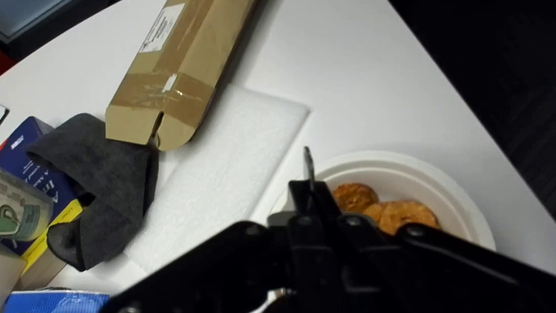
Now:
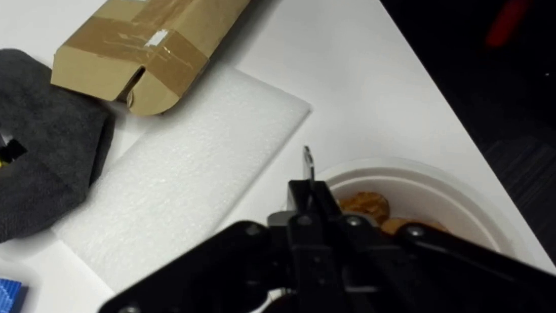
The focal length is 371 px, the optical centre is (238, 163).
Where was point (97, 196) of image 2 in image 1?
[150, 221]
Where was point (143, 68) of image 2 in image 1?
[162, 112]
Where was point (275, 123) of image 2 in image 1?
[279, 131]
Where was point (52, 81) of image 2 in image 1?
[106, 136]
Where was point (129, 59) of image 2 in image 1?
[152, 106]
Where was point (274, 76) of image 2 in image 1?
[277, 84]
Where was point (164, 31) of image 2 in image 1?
[174, 75]
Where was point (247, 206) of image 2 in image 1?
[262, 212]
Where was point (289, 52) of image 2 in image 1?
[290, 58]
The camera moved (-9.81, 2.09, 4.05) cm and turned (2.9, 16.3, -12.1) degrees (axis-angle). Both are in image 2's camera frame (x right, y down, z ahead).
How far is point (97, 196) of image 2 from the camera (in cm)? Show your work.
Same point in image 1: (150, 221)
Lens distortion: small
Corrected for the turn = (150, 221) rotated by (-2.9, -16.3, 12.1) degrees = (12, 214)
Shift in x = 12 − 97 = -85 px
Pixels from centre = 12 − 238 = -226 px
Depth = (focal length × move right − pixels from centre × move ahead) ÷ shift = (371 × (-9.81) − (-226) × 4.05) ÷ (-85) = (-3639.51 − (-915.3)) ÷ (-85) = -2724.21 ÷ (-85) = 32.0 cm
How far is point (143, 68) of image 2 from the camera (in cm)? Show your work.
Same point in image 1: (162, 112)
Lens distortion: small
Corrected for the turn = (162, 112) rotated by (-2.9, -16.3, 12.1) degrees = (56, 99)
Shift in x = 56 − 143 = -87 px
Pixels from centre = 56 − 238 = -182 px
Depth = (focal length × move right − pixels from centre × move ahead) ÷ shift = (371 × (-9.81) − (-182) × 4.05) ÷ (-87) = (-3639.51 − (-737.1)) ÷ (-87) = -2902.41 ÷ (-87) = 33.4 cm
